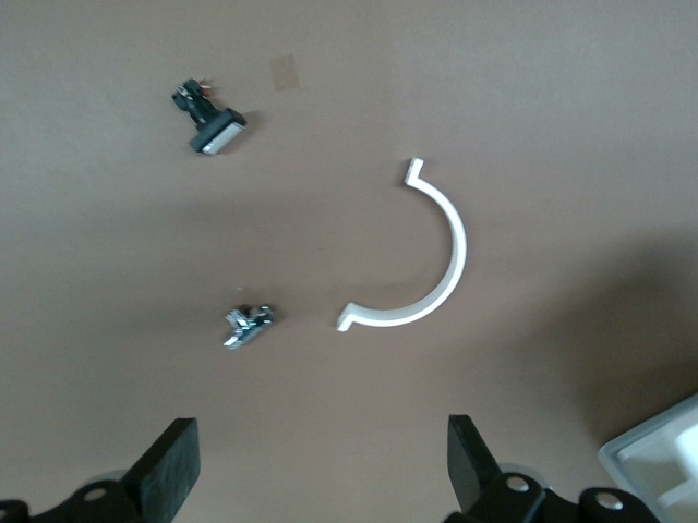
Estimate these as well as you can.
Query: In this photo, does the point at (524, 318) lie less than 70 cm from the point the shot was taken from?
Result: Yes.
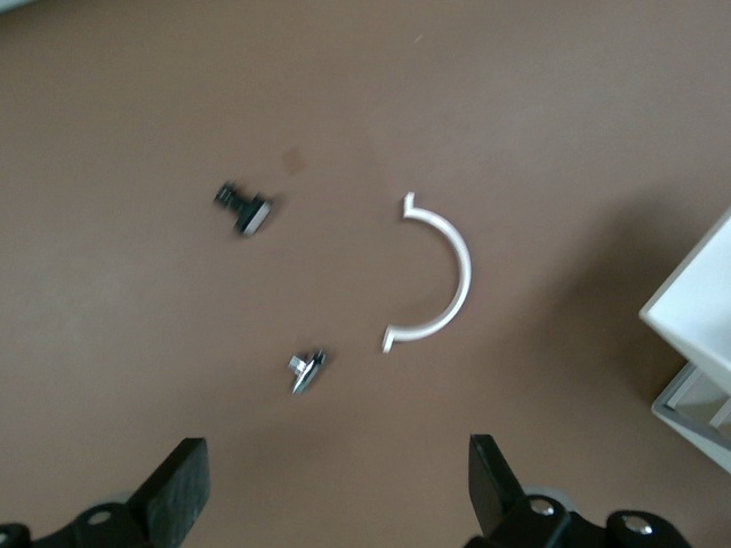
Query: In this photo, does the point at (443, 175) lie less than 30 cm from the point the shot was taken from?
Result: No.
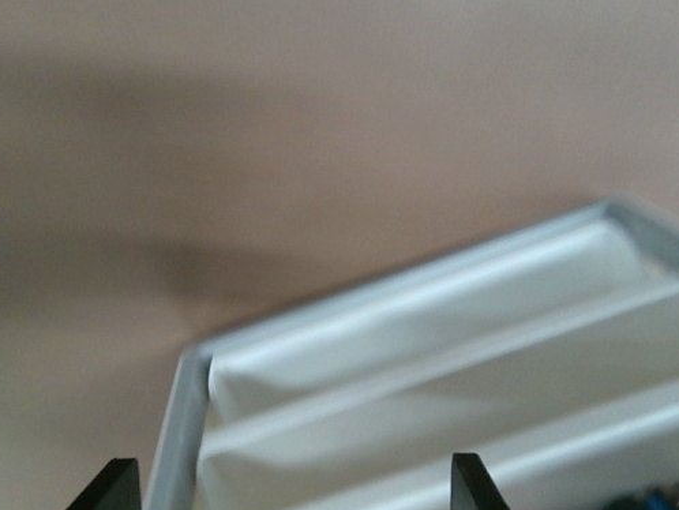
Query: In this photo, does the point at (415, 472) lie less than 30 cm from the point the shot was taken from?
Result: Yes.
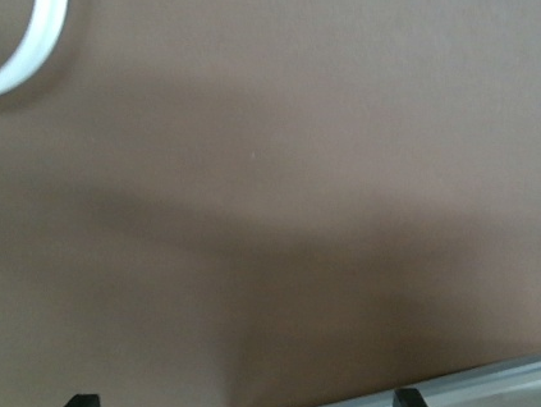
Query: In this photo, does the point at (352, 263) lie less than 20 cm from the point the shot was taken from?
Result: No.
